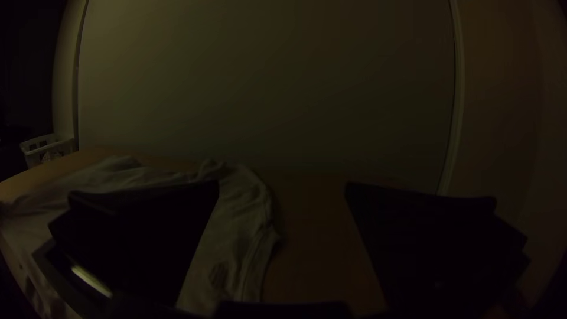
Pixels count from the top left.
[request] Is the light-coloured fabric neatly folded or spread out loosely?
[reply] Spread out loosely and wrinkled
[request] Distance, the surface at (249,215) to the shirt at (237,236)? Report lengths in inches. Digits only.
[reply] 2.5
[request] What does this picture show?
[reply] A dimly lit view past two dark gripper fingers of a light-coloured piece of clothing or cloth lying on a wooden surface, with a pale basket off to the left and a plain wall or panel behind.
